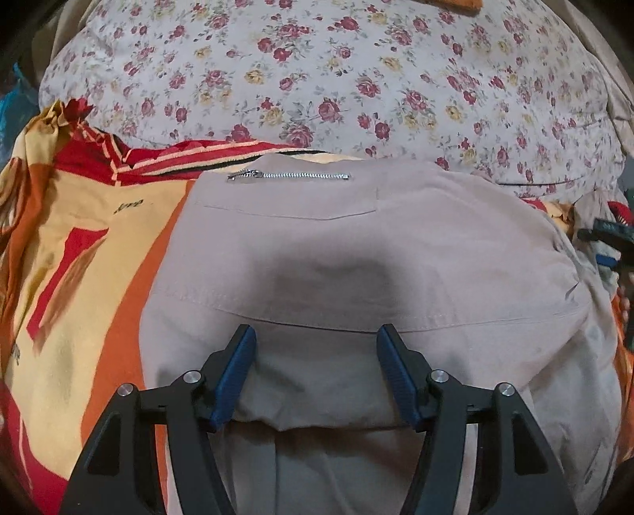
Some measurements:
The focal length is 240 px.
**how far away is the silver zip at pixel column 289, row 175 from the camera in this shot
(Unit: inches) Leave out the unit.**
7.4

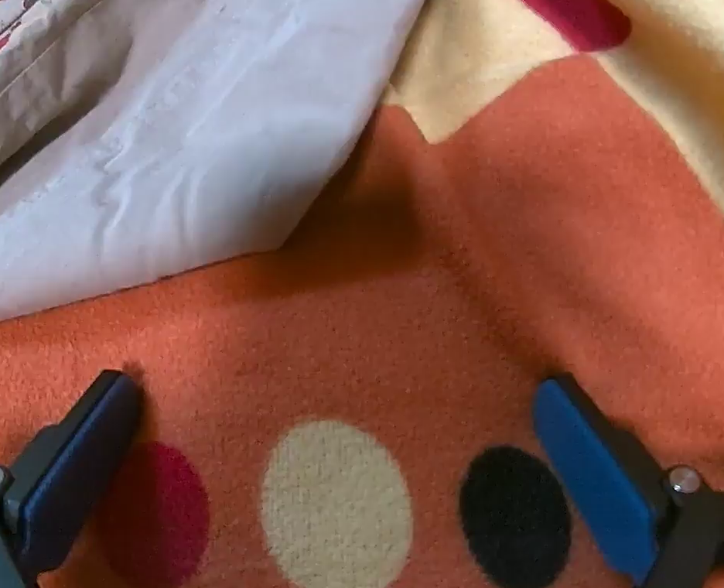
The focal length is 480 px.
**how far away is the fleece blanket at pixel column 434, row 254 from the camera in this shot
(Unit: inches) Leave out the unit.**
4.9

